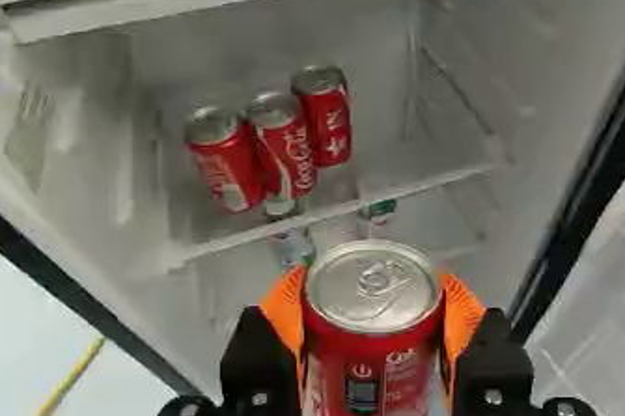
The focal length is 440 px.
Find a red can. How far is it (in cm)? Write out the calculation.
Position in the image: (321, 86)
Endpoints: (313, 66), (343, 161)
Span in the image = √((343 − 313)² + (161 − 66)²) = 100 px
Actual span ≈ 10.4 cm
Distance from the camera = focal length × actual span ÷ span in the image = 440 × 10.4 ÷ 100 = 45.8 cm
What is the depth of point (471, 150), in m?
0.572
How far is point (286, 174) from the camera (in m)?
0.455
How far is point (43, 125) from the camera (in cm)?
29.0
